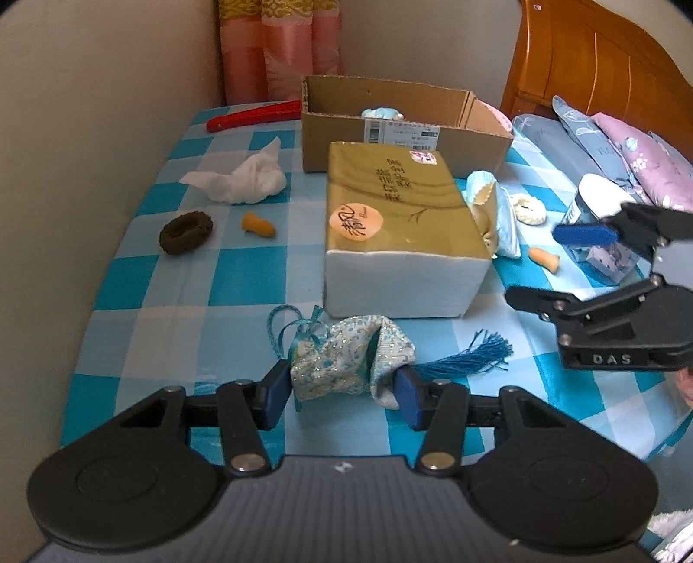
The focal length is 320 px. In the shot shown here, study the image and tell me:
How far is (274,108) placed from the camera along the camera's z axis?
0.401 metres

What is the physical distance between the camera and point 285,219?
26.7 centimetres

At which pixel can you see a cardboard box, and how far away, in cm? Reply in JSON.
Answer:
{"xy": [402, 126], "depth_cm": 27.3}

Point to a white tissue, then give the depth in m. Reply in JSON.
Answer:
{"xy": [243, 177], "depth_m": 0.258}

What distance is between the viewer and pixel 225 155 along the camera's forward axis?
339mm

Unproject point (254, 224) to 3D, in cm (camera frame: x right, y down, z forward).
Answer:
(-7.0, -5.3, 24.7)

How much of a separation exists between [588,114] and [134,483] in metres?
1.512

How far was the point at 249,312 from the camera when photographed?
208 mm

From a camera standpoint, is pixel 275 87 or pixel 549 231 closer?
pixel 549 231

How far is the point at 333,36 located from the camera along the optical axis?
503 millimetres

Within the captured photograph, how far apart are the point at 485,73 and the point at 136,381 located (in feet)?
4.517

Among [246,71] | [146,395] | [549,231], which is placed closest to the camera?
[146,395]

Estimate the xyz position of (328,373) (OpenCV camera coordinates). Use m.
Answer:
(-0.006, 0.037, 0.140)

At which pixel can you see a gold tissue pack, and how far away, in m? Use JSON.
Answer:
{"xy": [390, 216], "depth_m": 0.179}

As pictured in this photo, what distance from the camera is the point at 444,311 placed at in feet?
0.661

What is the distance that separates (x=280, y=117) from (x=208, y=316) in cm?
32.5

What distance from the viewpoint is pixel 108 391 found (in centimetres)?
16.2

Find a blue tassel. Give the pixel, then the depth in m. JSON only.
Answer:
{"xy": [468, 354], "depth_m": 0.188}

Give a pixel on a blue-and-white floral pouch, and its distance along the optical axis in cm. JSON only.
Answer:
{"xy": [346, 354], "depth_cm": 14.2}

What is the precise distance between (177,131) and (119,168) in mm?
167

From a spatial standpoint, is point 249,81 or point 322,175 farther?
point 249,81

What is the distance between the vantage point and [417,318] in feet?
0.687
